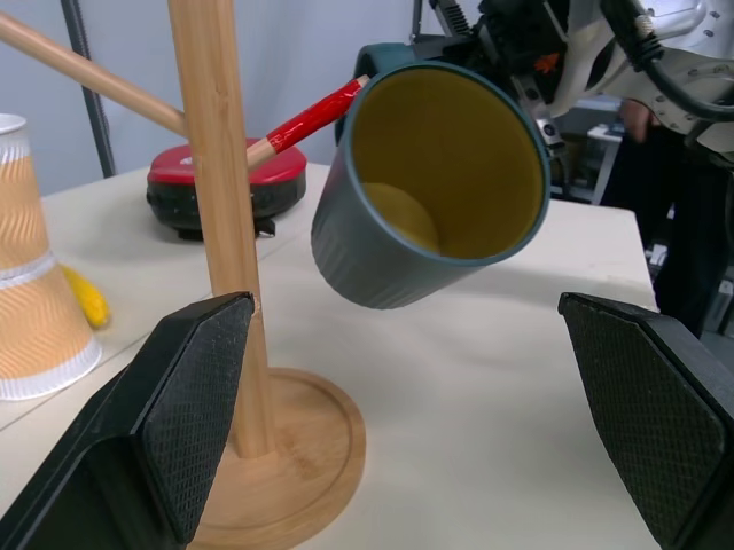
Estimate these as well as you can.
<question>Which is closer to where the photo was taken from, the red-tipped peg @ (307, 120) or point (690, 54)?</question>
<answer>The red-tipped peg @ (307, 120)</answer>
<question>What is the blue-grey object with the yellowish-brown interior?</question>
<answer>A mug</answer>
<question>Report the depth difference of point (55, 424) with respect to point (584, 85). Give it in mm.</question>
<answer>54 mm</answer>
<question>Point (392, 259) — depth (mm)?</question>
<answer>166 mm</answer>
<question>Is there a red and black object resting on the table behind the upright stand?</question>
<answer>Yes, a red and black object rests on the table behind the stand.</answer>
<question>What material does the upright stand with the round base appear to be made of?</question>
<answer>Light-coloured wood</answer>
